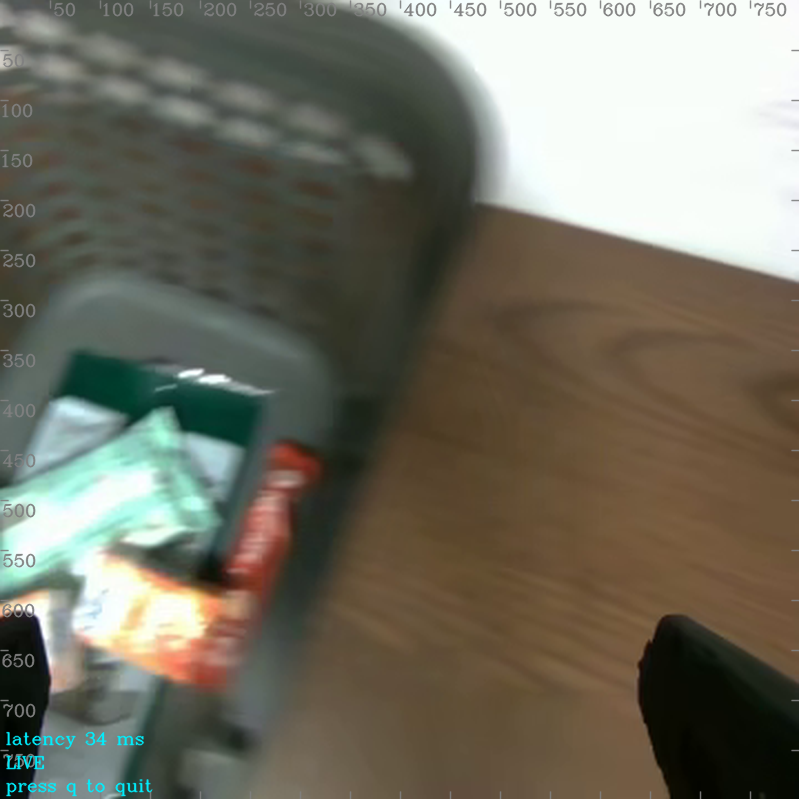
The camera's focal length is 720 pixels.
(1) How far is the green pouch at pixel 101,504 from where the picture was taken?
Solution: 0.44 meters, roughly.
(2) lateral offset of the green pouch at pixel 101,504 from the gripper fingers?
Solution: Roughly 0.14 meters to the left.
